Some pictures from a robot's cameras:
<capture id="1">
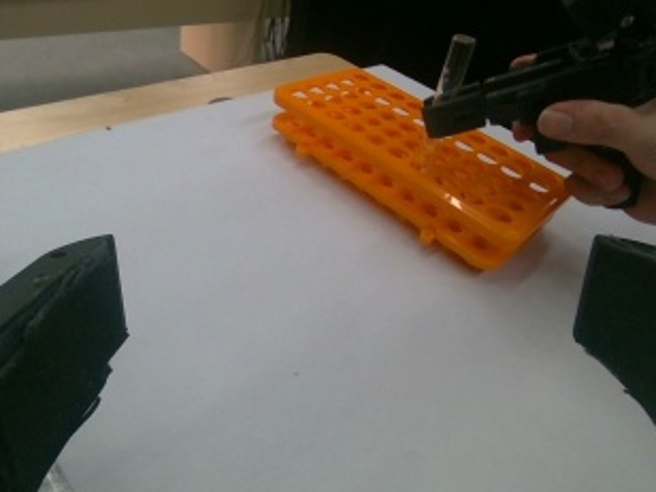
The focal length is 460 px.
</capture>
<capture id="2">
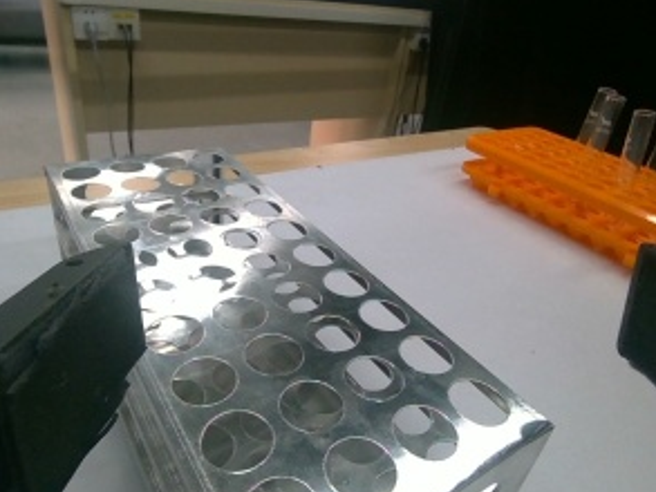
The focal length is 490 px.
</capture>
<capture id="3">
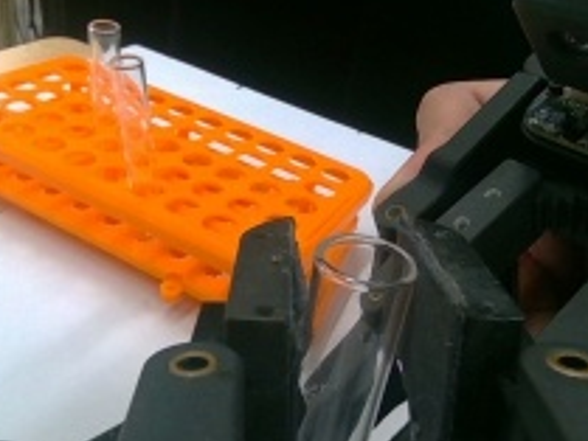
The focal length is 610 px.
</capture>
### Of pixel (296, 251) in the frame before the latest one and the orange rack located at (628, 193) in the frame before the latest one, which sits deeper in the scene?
the orange rack located at (628, 193) in the frame before the latest one

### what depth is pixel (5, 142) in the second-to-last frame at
2169mm

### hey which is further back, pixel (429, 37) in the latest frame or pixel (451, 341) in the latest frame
pixel (429, 37) in the latest frame

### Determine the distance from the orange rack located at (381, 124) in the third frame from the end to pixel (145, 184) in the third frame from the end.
201mm

